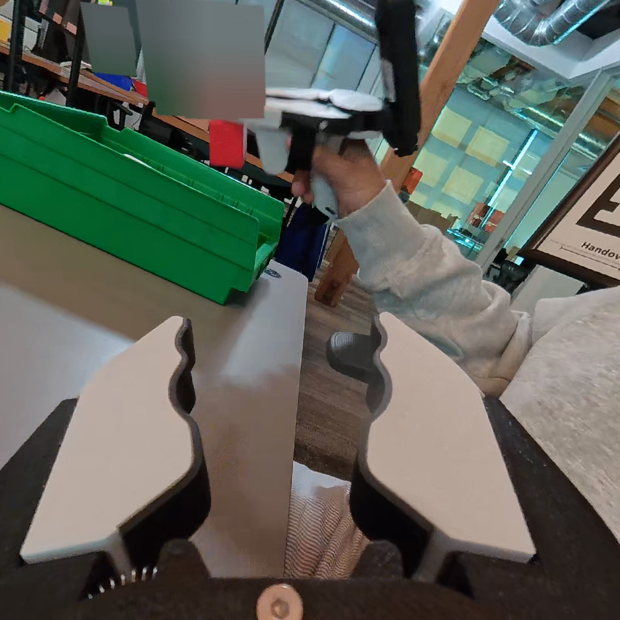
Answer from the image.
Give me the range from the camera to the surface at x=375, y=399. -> 10.1 cm.
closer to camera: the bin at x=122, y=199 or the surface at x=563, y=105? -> It looks like the bin at x=122, y=199 is nearer.
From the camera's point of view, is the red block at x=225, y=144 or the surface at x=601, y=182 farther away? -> The surface at x=601, y=182 is the farther one.
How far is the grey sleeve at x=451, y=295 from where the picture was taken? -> Approximately 41.1 cm.
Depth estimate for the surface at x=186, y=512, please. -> The camera is 6.7 cm from the surface at x=186, y=512.
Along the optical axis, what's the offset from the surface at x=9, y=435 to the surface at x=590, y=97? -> 329.6 cm more distance.
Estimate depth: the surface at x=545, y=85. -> Roughly 486.2 cm.
